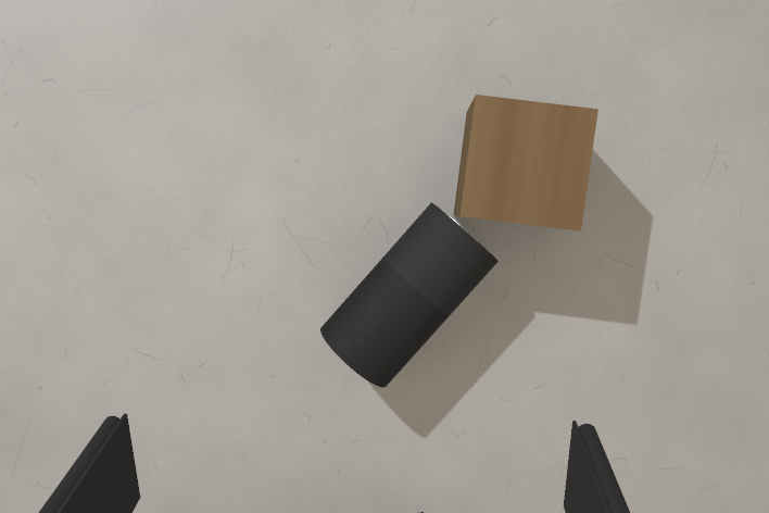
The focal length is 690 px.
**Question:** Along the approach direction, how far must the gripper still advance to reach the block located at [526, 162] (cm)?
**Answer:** 7.7 centimeters

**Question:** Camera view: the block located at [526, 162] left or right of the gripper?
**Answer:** Right

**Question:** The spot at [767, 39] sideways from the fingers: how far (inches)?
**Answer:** Right 4.6 inches

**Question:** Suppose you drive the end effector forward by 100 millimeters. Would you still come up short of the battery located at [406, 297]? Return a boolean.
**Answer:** False

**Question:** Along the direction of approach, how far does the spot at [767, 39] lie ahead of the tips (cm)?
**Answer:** 11.9 centimeters

